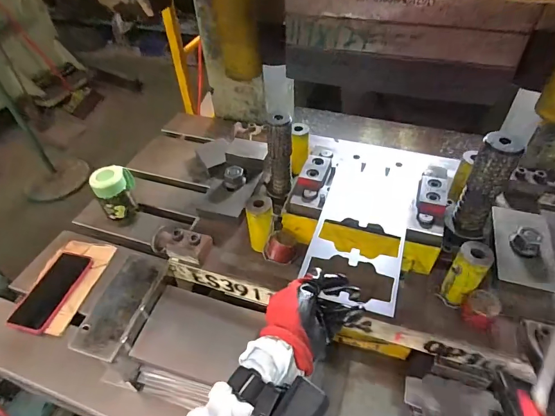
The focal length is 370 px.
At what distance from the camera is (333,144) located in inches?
39.94

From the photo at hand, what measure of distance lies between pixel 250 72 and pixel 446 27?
7.37 inches

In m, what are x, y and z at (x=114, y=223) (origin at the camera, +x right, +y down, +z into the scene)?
(-0.386, 0.037, 0.873)

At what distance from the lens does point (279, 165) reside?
0.60 metres

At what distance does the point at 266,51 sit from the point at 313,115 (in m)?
1.08

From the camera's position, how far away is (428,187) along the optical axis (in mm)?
554

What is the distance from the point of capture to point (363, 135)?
139.0 centimetres

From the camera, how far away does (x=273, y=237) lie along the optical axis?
568 millimetres

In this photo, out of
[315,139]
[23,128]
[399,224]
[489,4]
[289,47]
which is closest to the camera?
[489,4]

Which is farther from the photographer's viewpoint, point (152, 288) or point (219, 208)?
point (219, 208)

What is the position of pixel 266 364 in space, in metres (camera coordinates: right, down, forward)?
(-0.011, 0.147, 0.345)

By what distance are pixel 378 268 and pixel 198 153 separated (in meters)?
0.64

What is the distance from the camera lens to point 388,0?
329mm

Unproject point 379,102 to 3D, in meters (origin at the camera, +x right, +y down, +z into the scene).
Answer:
(0.515, -0.534, 1.861)

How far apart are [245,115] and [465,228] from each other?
77.1cm

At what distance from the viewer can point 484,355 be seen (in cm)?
48.1

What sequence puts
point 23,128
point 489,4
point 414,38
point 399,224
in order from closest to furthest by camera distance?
point 489,4 < point 414,38 < point 399,224 < point 23,128

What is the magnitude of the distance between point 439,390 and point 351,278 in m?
0.22

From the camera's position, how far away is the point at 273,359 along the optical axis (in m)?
0.34

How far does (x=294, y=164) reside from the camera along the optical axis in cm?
67.5

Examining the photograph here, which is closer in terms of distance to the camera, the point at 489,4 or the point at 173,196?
the point at 489,4

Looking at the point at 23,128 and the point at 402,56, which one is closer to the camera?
the point at 402,56
